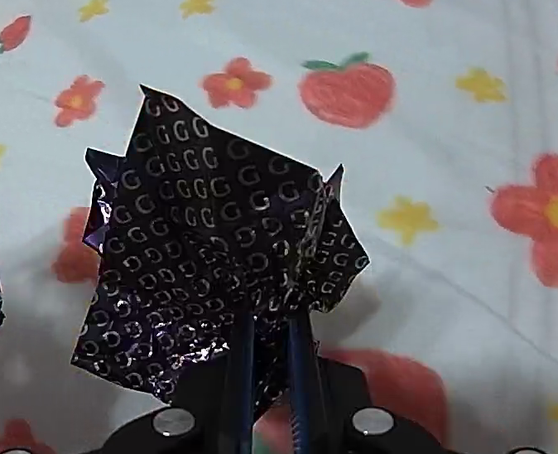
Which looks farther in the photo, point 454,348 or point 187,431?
point 454,348

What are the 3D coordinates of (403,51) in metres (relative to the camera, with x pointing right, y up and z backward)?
(0.069, 0.095, -0.260)

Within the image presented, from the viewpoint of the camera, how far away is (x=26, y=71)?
290 millimetres

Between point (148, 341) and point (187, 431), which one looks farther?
point (148, 341)

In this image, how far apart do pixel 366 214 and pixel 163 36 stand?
0.17m

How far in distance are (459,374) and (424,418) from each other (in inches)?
0.88

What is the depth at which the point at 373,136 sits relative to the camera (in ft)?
0.78

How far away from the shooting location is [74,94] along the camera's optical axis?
0.27 m

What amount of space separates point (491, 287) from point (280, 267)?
0.12 metres

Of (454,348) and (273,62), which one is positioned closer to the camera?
(454,348)

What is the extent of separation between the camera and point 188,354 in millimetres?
125

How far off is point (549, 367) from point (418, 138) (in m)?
0.12

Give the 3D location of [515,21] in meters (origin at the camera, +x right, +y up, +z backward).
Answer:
(0.144, 0.122, -0.265)

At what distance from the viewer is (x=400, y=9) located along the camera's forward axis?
0.28 metres

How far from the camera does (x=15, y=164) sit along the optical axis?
0.26m

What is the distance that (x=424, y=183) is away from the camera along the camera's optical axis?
0.731ft

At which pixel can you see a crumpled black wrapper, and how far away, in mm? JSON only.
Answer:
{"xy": [204, 228], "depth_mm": 125}

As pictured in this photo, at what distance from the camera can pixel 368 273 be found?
207mm
